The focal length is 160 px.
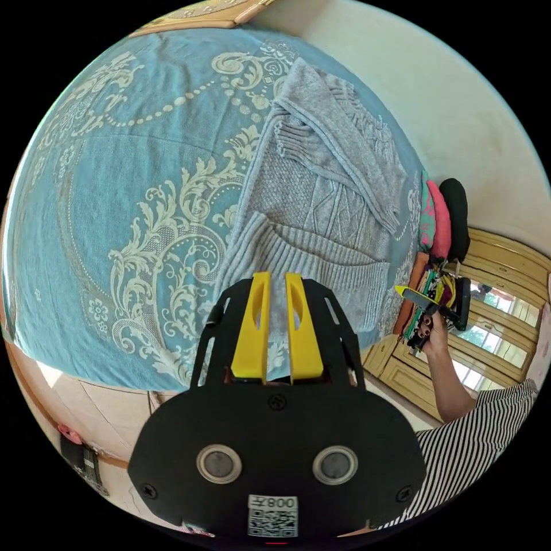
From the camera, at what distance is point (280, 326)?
0.38m

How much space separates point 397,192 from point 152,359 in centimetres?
96.0

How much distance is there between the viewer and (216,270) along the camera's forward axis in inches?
11.75

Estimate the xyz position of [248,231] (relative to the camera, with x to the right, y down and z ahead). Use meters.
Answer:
(-0.050, -0.088, 0.280)

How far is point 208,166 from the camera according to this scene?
234mm

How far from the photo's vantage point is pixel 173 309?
0.27 m

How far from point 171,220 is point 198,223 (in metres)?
0.05

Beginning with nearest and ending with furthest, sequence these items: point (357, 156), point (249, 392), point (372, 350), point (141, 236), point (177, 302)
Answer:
point (249, 392)
point (141, 236)
point (177, 302)
point (357, 156)
point (372, 350)

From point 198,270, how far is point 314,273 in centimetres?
26.1

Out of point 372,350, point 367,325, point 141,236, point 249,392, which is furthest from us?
point 372,350

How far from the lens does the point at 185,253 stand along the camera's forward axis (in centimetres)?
26.2

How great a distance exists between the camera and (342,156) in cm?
30.8

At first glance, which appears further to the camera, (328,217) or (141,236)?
(328,217)

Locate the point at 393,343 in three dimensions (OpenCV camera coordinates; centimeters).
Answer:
(167.6, 91.1, 184.0)

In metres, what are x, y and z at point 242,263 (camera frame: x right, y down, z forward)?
(-0.061, -0.030, 0.282)

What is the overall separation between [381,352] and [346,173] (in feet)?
8.48

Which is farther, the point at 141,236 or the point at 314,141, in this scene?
the point at 314,141

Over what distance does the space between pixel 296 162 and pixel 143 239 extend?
34.0 cm

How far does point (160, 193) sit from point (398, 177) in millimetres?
808

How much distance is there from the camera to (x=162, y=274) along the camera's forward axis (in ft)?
0.81

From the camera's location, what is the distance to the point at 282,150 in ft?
0.83

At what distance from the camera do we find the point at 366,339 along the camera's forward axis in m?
0.67

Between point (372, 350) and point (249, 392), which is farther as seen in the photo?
point (372, 350)
